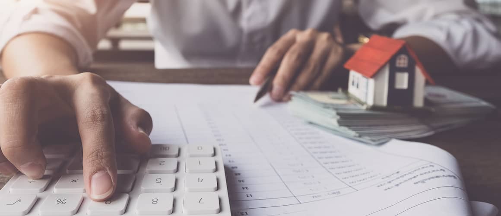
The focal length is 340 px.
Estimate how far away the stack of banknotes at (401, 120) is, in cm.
40.0
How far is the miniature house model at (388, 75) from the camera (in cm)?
39.3
